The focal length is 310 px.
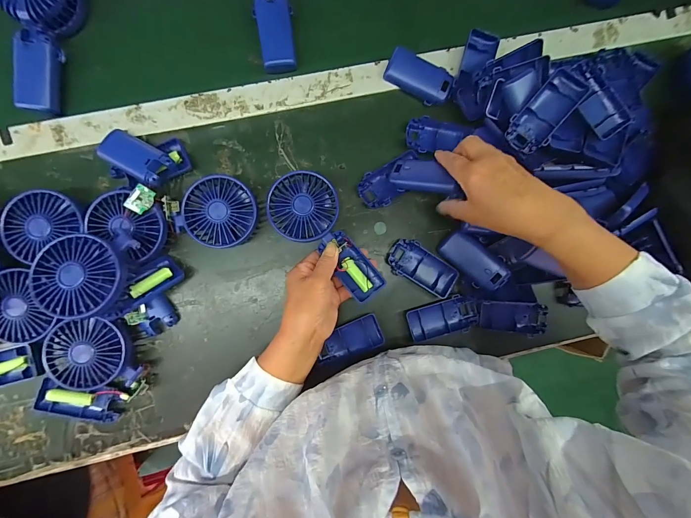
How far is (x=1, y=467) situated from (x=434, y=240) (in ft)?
2.090

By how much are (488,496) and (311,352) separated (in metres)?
0.214

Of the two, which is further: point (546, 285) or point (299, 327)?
point (546, 285)

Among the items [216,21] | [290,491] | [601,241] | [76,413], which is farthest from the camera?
[216,21]

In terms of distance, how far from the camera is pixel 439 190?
37.9 centimetres

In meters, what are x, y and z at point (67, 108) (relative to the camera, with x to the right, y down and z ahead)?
(-0.366, -0.198, 0.414)

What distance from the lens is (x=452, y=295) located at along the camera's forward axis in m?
0.427

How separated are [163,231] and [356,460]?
32.8 centimetres

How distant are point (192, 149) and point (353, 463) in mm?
406

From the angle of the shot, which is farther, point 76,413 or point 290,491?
point 76,413

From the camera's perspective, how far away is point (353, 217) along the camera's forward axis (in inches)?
16.97

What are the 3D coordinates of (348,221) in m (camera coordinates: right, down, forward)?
(0.005, -0.052, 0.431)

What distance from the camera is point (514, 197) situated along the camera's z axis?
29.8 cm

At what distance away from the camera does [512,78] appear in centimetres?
37.2

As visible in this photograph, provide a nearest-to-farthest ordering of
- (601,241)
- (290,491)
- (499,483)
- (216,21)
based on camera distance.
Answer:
(499,483), (290,491), (601,241), (216,21)

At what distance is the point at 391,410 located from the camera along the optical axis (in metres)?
0.285

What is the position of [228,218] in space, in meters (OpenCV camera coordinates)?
(-0.142, -0.049, 0.382)

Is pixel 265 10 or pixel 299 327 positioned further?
pixel 265 10

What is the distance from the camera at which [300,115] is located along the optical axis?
0.420m

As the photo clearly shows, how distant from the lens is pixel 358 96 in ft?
1.381

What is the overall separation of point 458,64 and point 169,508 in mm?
601

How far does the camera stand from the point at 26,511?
495 millimetres

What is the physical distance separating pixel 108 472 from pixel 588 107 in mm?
997
